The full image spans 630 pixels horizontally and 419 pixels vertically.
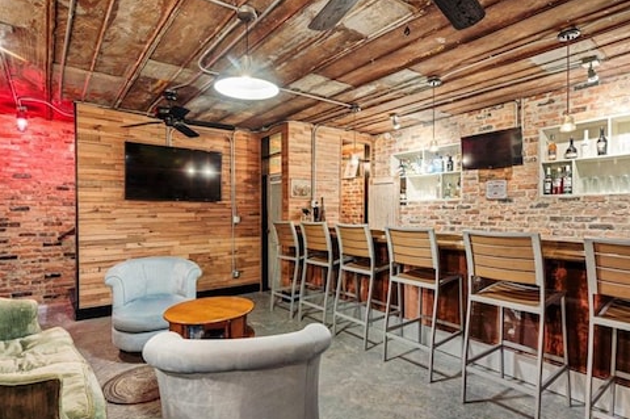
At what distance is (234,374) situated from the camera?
137 centimetres

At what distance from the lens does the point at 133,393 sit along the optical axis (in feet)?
8.54

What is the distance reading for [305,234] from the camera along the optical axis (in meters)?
4.15

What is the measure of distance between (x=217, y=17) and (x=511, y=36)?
90.4 inches

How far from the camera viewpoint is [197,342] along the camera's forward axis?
1.38m

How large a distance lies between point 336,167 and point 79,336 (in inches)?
162

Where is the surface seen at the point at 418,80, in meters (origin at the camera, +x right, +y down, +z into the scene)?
(1.12, -1.39, 3.72)

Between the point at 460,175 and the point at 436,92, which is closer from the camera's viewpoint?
the point at 436,92

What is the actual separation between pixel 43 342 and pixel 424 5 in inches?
135

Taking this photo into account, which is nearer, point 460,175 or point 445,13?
point 445,13

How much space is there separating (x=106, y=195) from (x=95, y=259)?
85 centimetres

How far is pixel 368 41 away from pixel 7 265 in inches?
221

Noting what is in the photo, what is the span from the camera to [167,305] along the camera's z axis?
3.34 meters

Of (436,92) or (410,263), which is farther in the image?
(436,92)

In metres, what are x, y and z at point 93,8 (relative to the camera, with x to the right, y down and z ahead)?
(-1.51, -1.38, 2.44)

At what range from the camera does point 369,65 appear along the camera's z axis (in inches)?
131

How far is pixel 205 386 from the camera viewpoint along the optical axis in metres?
1.38

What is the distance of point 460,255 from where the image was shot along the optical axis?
291 centimetres

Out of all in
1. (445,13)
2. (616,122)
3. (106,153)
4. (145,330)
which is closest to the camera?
(445,13)

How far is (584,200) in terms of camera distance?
3779 millimetres

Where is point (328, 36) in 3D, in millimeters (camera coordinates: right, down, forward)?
(117, -1388, 2779)

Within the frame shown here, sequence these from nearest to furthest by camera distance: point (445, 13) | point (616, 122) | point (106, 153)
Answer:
point (445, 13) → point (616, 122) → point (106, 153)

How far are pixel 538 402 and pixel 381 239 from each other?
1.81m
